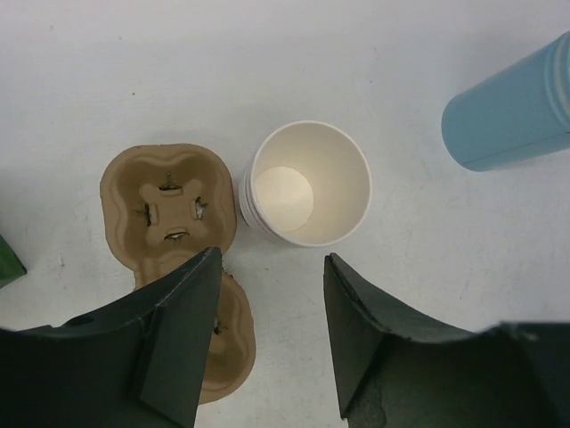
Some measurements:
**Quick check: how far is the surface at x=293, y=390 from the surface at x=52, y=276?
Options: 10.4 in | 2.5 in | 5.1 in**
10.4 in

**Relative to the camera, is the surface at x=52, y=276 nearer than the surface at x=277, y=148?
Options: Yes | No**
No

**What's the distance from my viewpoint to the surface at x=38, y=389?
Options: 1.0 in | 1.8 in**
1.8 in

**What's the length of the vector from the surface at x=280, y=272 to the surface at x=277, y=148?
Options: 5.8 in | 20.4 in | 10.9 in**
5.8 in

**The surface at x=280, y=272 — depth?
Options: 14.8 in | 20.7 in**
14.8 in

